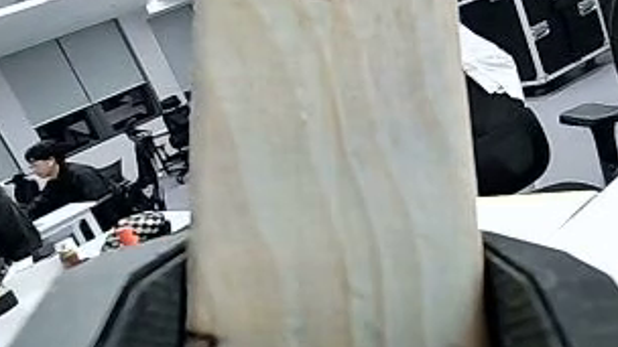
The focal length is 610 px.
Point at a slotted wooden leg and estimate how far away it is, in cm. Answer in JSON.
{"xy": [336, 86], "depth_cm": 8.7}
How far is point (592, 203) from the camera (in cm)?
78.1
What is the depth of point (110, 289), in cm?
7.1
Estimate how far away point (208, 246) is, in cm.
8.0
